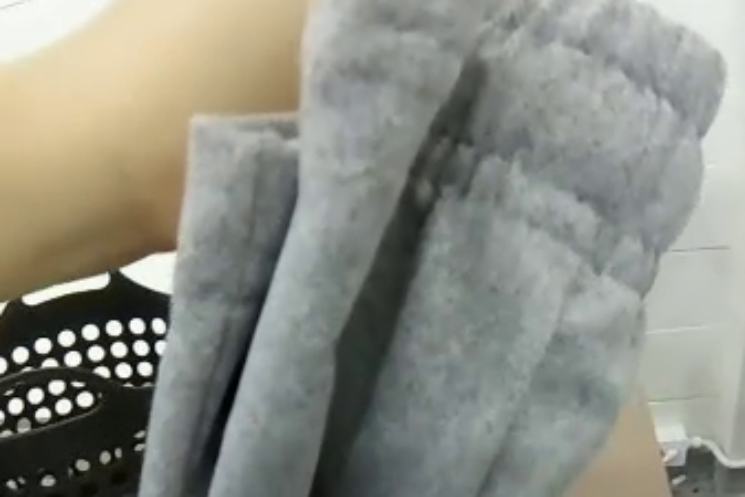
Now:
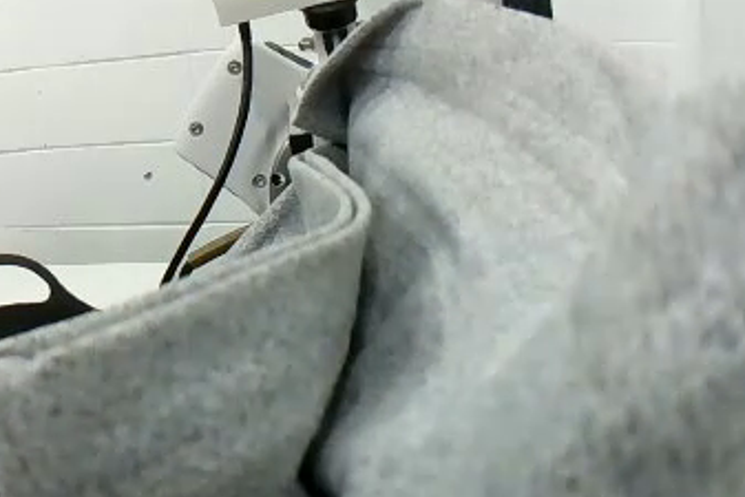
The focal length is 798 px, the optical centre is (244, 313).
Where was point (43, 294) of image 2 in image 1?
[102, 282]
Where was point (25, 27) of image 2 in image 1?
[72, 29]
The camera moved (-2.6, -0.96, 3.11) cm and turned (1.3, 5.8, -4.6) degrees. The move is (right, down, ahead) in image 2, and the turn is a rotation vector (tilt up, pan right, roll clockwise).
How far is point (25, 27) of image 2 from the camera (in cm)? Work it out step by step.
Match in image 1: (72, 29)
Lens distortion: too large to triangulate
Depth ≈ 170.3 cm
